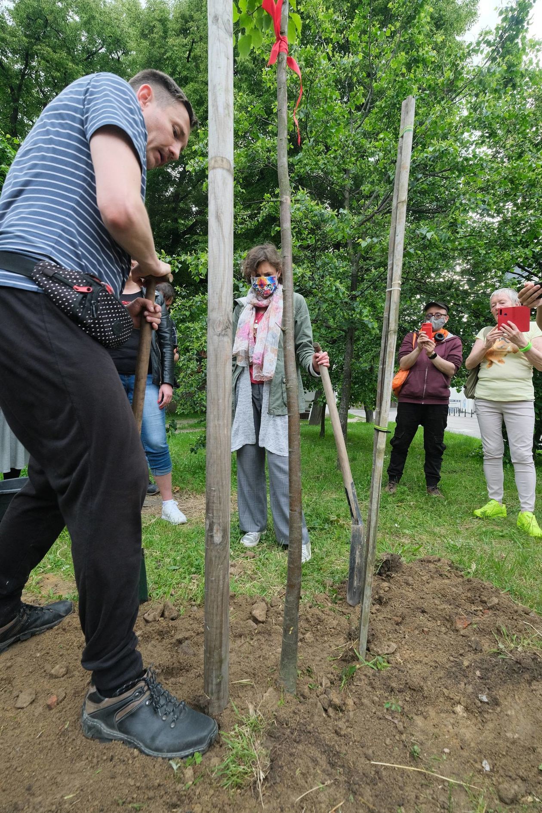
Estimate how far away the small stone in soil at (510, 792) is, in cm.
128.2
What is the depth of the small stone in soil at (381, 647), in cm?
189.6
